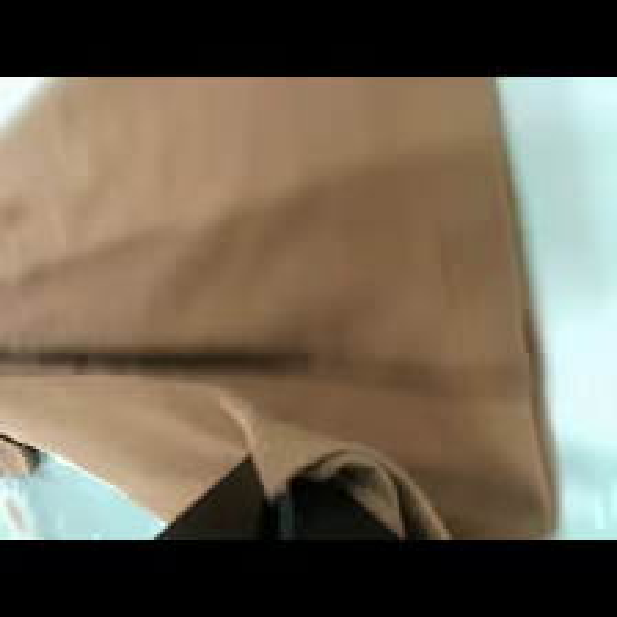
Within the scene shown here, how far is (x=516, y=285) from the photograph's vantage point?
190 mm

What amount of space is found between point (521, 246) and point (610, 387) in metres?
0.047

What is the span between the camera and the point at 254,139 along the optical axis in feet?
0.781

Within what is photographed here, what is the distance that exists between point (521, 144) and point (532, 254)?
0.031 metres

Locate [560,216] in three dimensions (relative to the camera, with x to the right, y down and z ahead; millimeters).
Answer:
(80, -35, 174)

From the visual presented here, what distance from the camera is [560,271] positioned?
179 millimetres

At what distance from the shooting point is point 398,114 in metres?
0.198

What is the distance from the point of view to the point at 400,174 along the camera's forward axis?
0.671 ft

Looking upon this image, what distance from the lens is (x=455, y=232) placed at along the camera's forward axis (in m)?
0.199

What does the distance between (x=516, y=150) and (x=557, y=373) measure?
0.219ft

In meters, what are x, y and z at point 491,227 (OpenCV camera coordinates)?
(0.067, -0.035, 0.190)

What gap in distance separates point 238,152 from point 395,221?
72 millimetres

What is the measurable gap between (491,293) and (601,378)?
0.130ft

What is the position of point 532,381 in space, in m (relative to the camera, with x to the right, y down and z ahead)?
(0.082, 0.012, 0.197)

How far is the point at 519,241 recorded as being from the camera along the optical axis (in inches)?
7.28

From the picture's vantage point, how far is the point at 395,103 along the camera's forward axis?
0.647 ft

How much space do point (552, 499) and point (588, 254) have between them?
0.271 feet

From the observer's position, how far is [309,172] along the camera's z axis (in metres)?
0.226
